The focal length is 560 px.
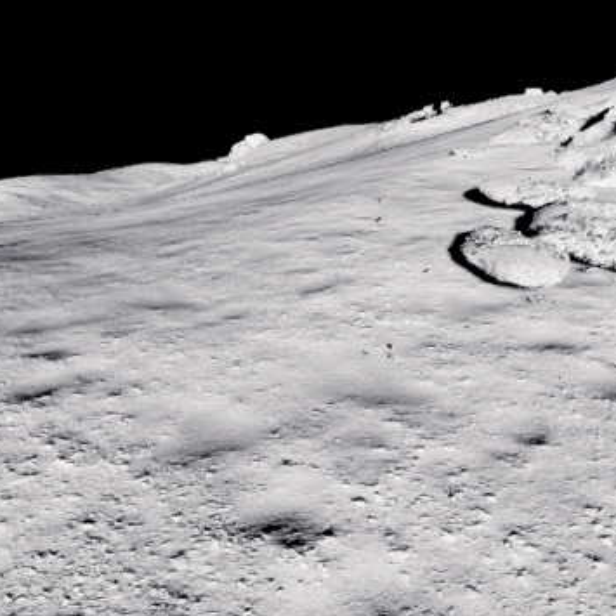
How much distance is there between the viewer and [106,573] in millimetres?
3339

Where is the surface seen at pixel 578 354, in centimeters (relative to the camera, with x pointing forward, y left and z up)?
(616, -297, -54)

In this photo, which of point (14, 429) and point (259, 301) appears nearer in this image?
point (14, 429)

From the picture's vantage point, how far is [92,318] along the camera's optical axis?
25.7 ft

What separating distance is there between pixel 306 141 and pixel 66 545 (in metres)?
67.0

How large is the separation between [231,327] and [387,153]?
50.6 ft

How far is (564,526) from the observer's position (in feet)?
12.0

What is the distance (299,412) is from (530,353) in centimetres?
282

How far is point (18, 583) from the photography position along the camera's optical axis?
327 cm

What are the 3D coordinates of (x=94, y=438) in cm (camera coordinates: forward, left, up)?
(478, 190, -116)

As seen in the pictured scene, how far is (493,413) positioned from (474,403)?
22 centimetres

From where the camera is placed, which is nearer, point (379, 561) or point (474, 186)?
point (379, 561)

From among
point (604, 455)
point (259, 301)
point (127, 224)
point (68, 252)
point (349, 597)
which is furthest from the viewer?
point (127, 224)

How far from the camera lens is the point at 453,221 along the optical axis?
1094cm

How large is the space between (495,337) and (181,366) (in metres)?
3.65

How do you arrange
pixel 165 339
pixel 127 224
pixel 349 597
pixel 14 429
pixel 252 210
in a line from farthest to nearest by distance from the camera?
pixel 127 224
pixel 252 210
pixel 165 339
pixel 14 429
pixel 349 597

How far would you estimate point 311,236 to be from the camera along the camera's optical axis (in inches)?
426

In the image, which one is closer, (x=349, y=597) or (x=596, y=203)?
(x=349, y=597)

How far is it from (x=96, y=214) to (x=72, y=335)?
60.7ft

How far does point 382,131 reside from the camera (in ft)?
174

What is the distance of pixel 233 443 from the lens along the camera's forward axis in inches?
183

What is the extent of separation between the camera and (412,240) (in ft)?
32.8

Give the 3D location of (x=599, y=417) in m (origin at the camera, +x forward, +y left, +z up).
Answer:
(4.93, -2.59, -0.99)
